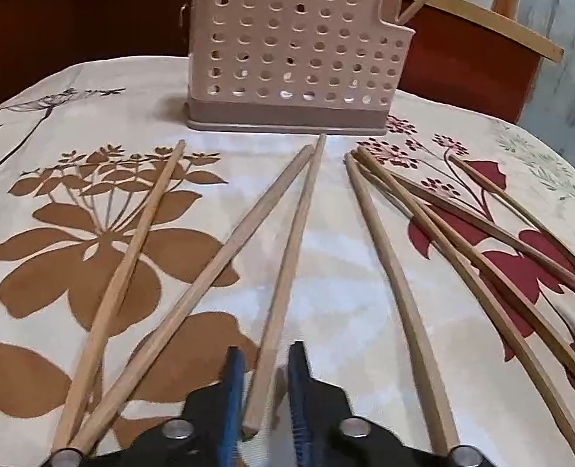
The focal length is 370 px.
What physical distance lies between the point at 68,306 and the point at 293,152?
188 mm

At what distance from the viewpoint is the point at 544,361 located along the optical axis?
148mm

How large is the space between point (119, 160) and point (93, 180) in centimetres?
2.9

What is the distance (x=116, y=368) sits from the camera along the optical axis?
114 mm

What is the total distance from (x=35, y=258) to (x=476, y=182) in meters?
0.33

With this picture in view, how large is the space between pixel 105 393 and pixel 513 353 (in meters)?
0.18

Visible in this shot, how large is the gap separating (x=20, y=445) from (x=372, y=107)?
13.13 inches

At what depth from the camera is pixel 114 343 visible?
0.12m

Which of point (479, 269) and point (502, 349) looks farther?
point (479, 269)

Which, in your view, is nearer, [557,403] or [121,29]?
[557,403]

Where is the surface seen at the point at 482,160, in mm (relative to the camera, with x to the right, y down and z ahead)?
(205, -80, 340)

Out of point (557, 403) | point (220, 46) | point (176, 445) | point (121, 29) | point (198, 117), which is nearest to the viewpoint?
point (176, 445)

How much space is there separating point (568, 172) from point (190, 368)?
573 millimetres

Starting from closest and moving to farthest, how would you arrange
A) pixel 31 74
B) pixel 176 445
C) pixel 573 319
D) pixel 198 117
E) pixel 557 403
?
pixel 176 445, pixel 557 403, pixel 573 319, pixel 198 117, pixel 31 74

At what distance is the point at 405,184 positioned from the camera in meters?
0.25

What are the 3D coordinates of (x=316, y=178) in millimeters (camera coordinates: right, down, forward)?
(19, -36, 241)

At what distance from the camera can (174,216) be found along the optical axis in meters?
0.19

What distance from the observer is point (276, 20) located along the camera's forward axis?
234 millimetres

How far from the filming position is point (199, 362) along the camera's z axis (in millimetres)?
124

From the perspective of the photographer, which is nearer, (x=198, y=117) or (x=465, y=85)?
(x=198, y=117)

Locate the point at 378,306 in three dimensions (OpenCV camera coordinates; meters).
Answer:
(0.042, 0.032, 0.160)

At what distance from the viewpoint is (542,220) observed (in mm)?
270

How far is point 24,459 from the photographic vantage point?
0.258 ft
